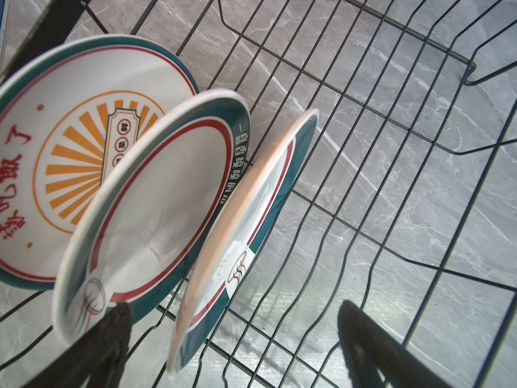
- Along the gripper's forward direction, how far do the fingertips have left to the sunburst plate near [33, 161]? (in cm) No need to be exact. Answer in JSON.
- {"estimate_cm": 5}
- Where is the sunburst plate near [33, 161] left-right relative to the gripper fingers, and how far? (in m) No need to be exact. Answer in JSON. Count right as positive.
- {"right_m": -0.11}
